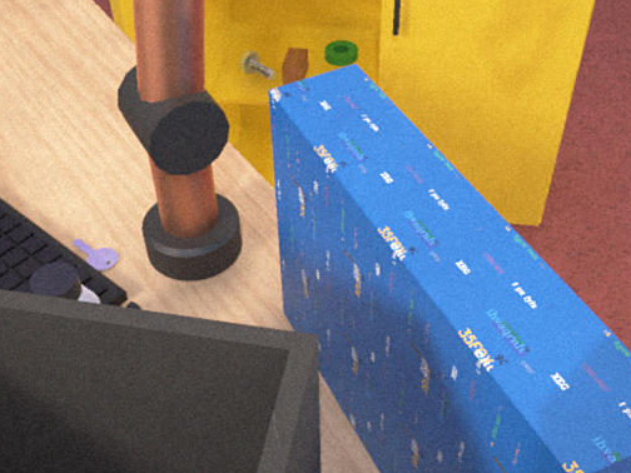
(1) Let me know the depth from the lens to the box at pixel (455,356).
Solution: 0.369 meters
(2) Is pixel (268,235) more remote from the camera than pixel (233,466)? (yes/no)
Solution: yes
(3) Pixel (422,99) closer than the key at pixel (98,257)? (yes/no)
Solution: no
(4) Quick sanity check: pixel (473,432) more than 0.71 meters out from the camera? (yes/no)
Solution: no
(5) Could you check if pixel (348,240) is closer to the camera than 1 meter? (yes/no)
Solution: yes
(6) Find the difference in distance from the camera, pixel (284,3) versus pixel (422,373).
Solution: 1.427 meters
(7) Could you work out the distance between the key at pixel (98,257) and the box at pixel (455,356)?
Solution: 0.387 meters
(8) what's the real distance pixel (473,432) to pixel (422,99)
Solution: 1.326 meters
